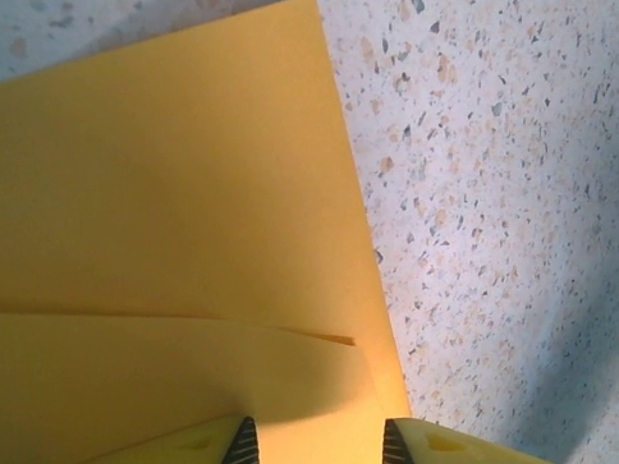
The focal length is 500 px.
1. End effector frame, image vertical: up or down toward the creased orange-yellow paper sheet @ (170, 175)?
Up in the wrist-cam view.
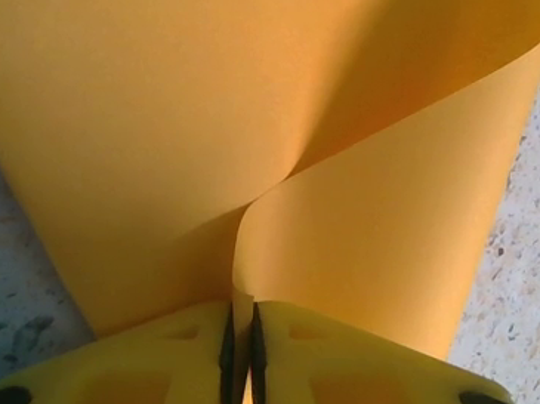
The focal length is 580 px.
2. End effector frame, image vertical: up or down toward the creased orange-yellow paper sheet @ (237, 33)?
Up in the wrist-cam view.
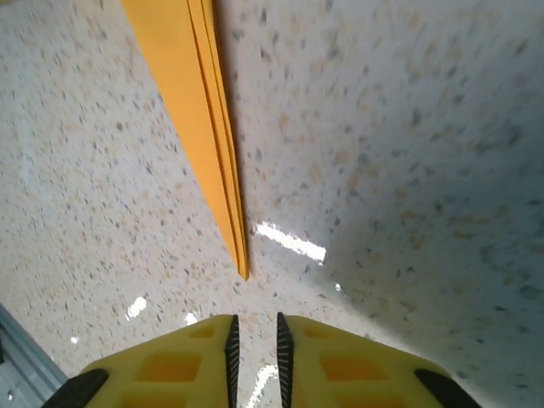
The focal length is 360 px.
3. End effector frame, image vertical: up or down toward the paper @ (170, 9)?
Up in the wrist-cam view.
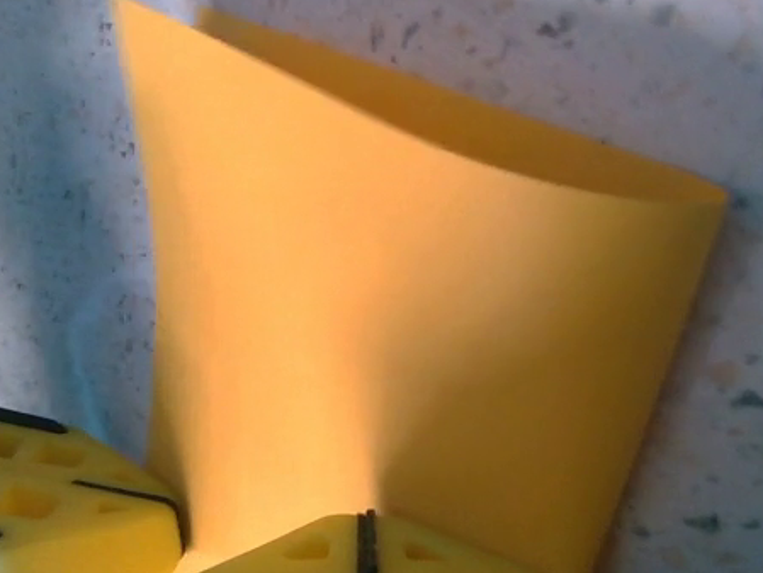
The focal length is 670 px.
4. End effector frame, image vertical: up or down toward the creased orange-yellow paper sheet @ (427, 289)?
Up in the wrist-cam view.
